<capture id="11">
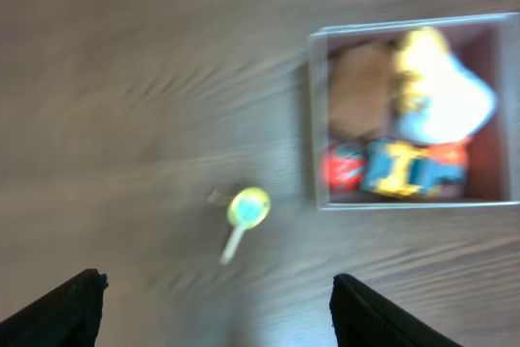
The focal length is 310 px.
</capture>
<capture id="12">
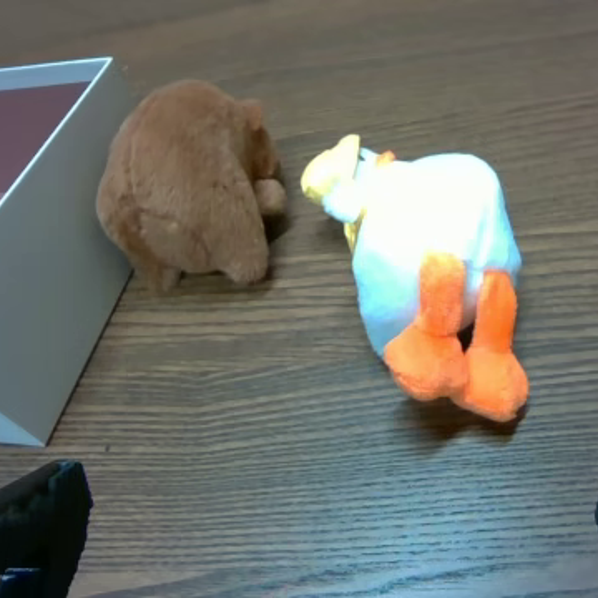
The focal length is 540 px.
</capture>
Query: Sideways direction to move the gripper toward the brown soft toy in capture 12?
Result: left
